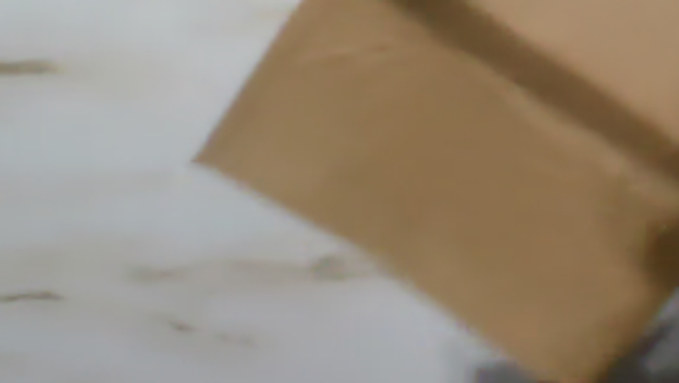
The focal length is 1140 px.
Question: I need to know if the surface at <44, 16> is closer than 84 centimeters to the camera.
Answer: yes

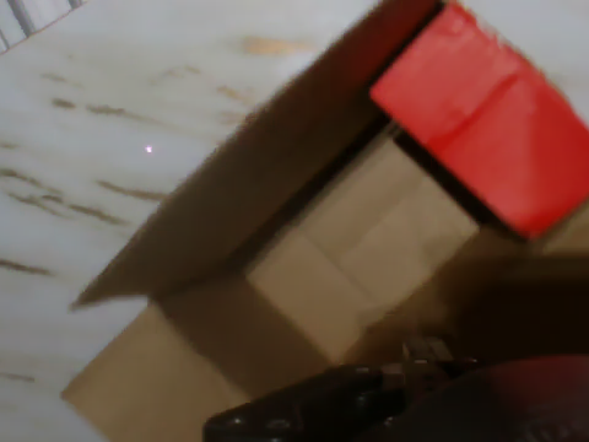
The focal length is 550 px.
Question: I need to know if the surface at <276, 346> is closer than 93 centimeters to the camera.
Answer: yes

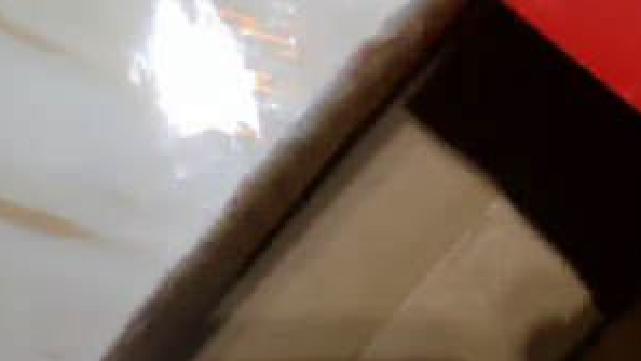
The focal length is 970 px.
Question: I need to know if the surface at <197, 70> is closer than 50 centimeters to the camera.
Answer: yes

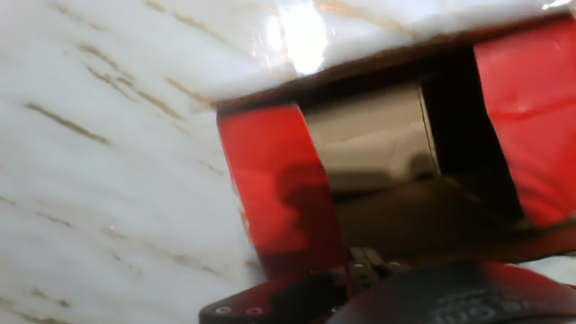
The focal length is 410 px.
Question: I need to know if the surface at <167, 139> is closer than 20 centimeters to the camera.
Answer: no

